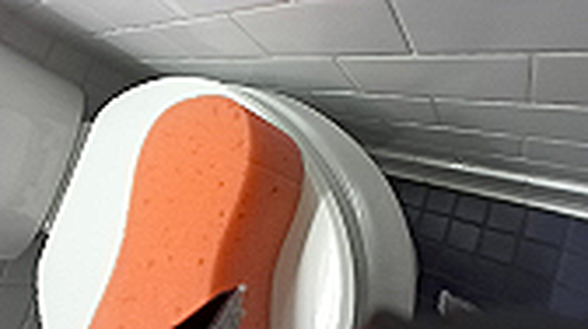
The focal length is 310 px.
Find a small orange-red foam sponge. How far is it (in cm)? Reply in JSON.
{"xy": [215, 197], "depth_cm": 18.4}
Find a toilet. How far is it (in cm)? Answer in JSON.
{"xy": [344, 267], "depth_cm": 19.2}
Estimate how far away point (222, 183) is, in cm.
18.6
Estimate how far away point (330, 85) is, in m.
0.370
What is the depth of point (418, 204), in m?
0.603
